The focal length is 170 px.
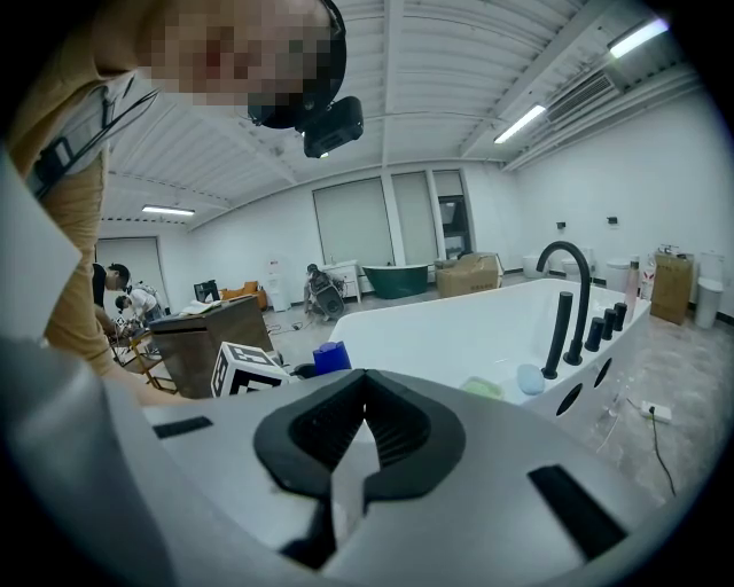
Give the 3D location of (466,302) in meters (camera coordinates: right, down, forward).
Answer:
(0.548, 0.072, 0.853)

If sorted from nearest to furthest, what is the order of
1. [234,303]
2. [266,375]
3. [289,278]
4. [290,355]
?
[266,375] → [234,303] → [290,355] → [289,278]

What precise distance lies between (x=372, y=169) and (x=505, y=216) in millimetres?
3149

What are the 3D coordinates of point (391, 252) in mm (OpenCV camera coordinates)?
(589, -784, 3686)

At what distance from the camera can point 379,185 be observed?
133.61 inches

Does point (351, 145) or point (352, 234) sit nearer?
point (351, 145)

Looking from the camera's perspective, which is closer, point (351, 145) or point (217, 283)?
point (351, 145)

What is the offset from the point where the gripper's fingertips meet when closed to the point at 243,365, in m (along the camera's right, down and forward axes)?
(-0.112, 0.023, 0.036)

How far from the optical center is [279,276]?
3.550 metres

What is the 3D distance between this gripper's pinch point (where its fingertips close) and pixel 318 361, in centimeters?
15.7

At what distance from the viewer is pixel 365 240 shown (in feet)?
12.074

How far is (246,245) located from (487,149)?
19.531 feet

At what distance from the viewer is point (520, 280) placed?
2.759 m

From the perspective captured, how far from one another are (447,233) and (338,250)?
2460 mm

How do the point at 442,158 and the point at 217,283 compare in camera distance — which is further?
the point at 217,283

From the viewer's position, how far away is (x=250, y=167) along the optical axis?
2.418 metres

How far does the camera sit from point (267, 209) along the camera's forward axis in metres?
3.536

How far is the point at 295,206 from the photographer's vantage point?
11.479 ft

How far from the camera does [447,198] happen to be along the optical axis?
335.9 cm

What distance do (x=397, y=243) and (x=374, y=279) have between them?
3.231 feet

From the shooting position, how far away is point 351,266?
3.230 meters

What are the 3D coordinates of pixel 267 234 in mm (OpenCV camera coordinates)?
(-2267, -1277, 3662)

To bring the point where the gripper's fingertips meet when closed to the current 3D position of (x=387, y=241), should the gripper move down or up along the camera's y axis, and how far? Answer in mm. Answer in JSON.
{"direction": "up", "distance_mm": 1081}

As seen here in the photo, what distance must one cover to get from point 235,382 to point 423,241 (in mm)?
3882

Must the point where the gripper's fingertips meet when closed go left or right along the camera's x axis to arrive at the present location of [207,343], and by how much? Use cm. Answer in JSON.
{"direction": "left", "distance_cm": 82.4}

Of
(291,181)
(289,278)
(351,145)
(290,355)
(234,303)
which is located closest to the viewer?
(234,303)

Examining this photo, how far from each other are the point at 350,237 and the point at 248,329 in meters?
3.072
